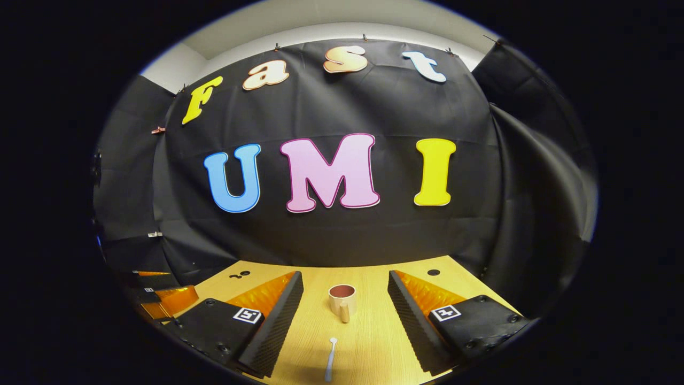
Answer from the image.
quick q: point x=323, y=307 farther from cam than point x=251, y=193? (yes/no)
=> no
